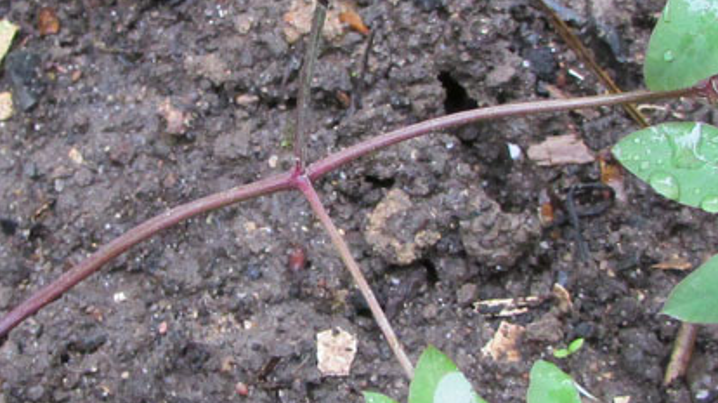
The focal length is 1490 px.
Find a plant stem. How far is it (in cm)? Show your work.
Position in the image: (356, 275)
Endpoints: (302, 176), (411, 374)
Span in the image = √((411 − 302)² + (374 − 176)²) = 226 px
Physical span ≈ 5.8 cm
Depth = focal length × physical span / span in the image = 1490 × 5.8 / 226 = 38.2 cm
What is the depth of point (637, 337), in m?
0.450
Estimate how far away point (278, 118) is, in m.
0.483
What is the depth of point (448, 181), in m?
0.465
